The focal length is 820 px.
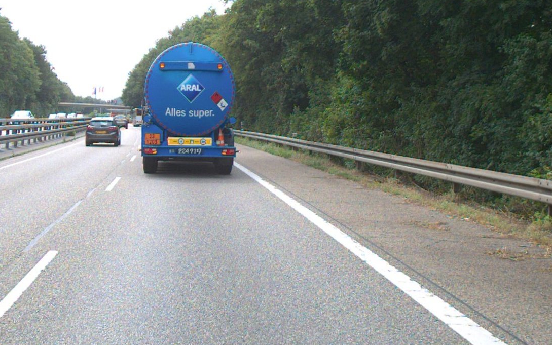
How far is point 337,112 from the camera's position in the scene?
3502 centimetres

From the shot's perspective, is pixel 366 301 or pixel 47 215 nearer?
pixel 366 301

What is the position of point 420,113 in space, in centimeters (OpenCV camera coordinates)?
(448, -175, 2590)

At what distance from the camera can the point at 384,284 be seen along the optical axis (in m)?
7.97

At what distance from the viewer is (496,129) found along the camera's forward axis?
813 inches

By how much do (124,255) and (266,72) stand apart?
4676 centimetres

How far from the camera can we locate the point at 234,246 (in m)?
10.0

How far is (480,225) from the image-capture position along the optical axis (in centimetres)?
1256

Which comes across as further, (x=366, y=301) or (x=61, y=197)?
(x=61, y=197)

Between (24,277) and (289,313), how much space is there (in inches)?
108

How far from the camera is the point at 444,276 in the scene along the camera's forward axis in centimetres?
839

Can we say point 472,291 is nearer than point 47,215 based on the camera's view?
Yes

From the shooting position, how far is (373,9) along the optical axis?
24.5 m

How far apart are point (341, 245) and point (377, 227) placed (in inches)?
76.7

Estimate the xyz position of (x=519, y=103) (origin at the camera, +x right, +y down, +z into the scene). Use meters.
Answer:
(6.03, -1.66, 20.88)

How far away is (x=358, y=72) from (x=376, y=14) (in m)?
6.71

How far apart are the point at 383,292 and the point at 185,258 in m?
2.43

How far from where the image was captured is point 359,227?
12000 millimetres

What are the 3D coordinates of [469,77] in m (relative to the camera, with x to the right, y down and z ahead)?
(5.14, -2.43, 22.28)

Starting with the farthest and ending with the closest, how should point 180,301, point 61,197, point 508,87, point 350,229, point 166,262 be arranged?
point 508,87 → point 61,197 → point 350,229 → point 166,262 → point 180,301

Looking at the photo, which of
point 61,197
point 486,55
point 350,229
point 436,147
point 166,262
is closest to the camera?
point 166,262

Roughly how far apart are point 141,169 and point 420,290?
55.9ft

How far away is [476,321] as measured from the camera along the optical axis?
21.7 ft
